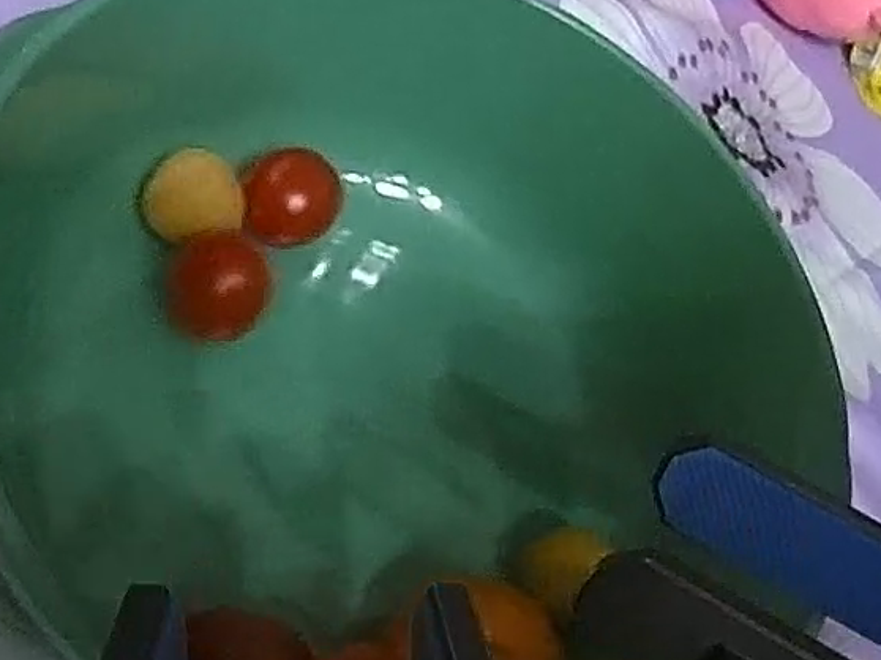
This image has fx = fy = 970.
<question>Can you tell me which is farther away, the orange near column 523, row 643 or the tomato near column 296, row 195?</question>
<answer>tomato</answer>
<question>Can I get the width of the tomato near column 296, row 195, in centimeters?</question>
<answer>2.6</answer>
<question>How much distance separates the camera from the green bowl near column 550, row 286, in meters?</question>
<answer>0.283</answer>
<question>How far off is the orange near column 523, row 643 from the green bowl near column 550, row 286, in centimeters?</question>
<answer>11.8</answer>
